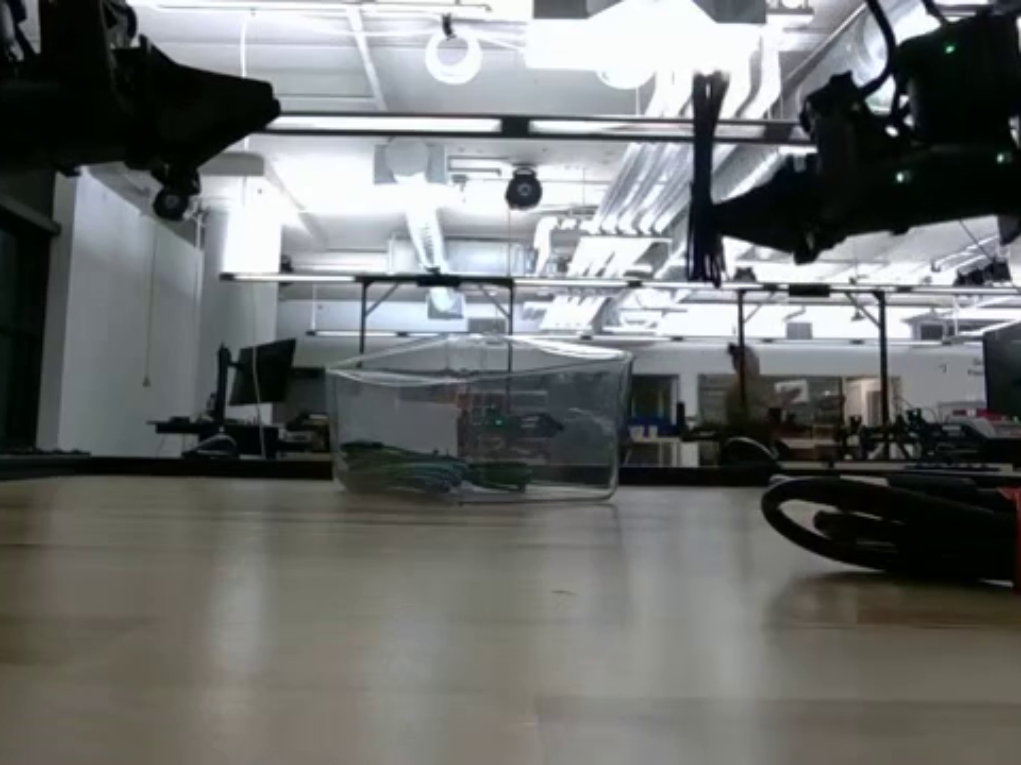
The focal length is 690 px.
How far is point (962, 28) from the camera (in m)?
0.473
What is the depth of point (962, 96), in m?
0.469
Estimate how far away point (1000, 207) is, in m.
0.471
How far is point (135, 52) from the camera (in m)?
0.411
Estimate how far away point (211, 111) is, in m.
0.437
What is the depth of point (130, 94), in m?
0.408
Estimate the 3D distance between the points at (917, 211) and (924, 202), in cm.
0.8
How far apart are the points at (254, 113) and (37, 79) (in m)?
0.126
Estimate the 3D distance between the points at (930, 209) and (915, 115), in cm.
7.5
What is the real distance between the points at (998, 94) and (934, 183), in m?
0.068
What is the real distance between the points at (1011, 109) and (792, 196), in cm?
15.8
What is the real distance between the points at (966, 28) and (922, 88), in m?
0.042
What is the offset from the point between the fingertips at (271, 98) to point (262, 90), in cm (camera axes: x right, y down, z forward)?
-0.1, 0.1, -1.5
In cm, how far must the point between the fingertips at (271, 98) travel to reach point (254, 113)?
1.7
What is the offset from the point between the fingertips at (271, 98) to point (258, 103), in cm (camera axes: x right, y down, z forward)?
-0.3, 0.9, -1.6
